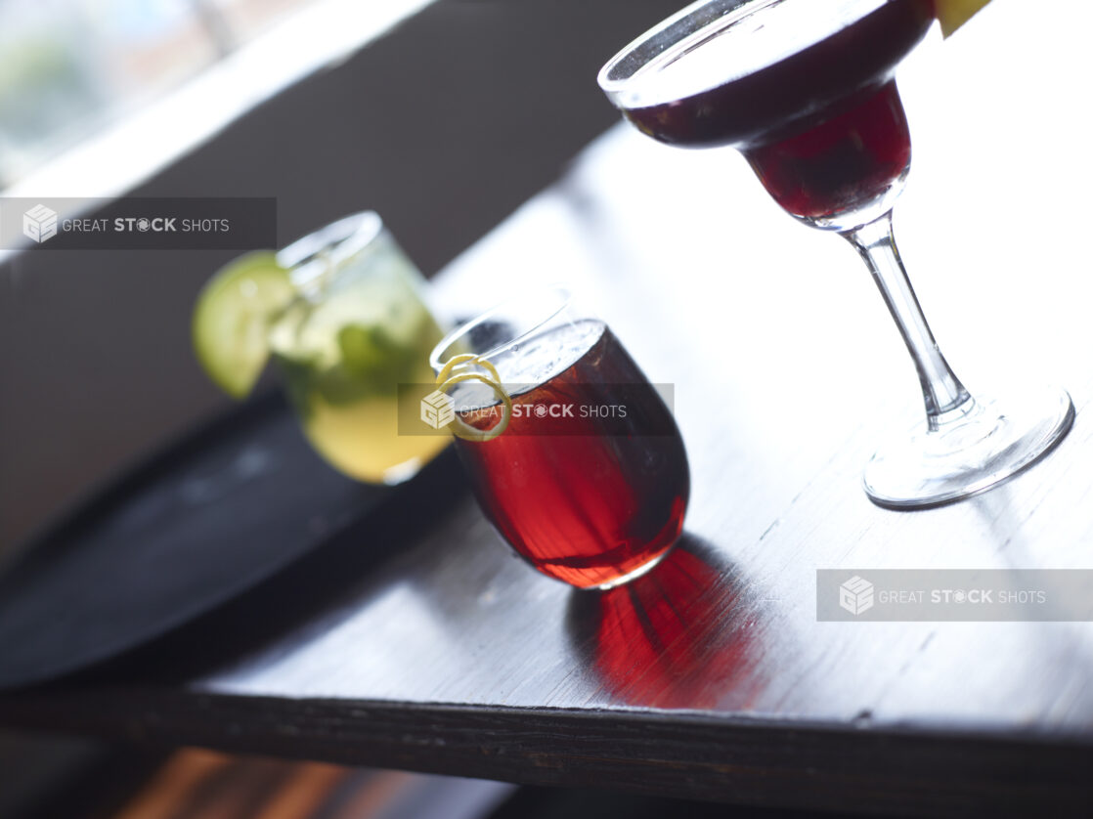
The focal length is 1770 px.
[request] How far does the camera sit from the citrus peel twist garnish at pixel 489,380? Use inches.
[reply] In this image, the depth of the citrus peel twist garnish at pixel 489,380 is roughly 22.2 inches.
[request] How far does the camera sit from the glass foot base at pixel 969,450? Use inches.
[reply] In this image, the depth of the glass foot base at pixel 969,450 is roughly 21.1 inches.
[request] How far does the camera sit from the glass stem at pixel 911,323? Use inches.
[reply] In this image, the depth of the glass stem at pixel 911,323 is roughly 21.2 inches.
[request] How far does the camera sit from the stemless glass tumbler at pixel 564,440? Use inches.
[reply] In this image, the depth of the stemless glass tumbler at pixel 564,440 is roughly 22.2 inches.
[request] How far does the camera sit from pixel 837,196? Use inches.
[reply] In this image, the depth of pixel 837,196 is roughly 21.4 inches.
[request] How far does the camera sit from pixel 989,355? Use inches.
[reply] In this image, the depth of pixel 989,355 is roughly 23.0 inches.
